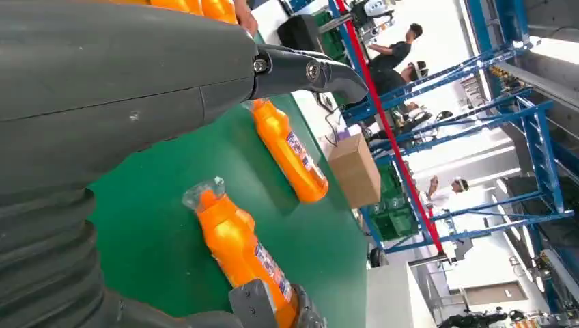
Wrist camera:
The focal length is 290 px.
Where along the depth axis is pixel (226, 223), counting from the camera?
375 mm.

how far is pixel (228, 216) from pixel (214, 193) in real life
35 mm.

Checking: how far is pixel (356, 131) from my camera right now?
1197 mm.

Less than 200 mm from the camera: is that where pixel (214, 260) is?
Nope.

For this photo, is pixel (334, 44) or pixel (228, 216) closer to the camera?
Pixel (228, 216).

the camera and pixel (214, 193) less than 600 mm apart?
Yep.

How far does the camera sit from pixel (199, 238)?
408 mm.

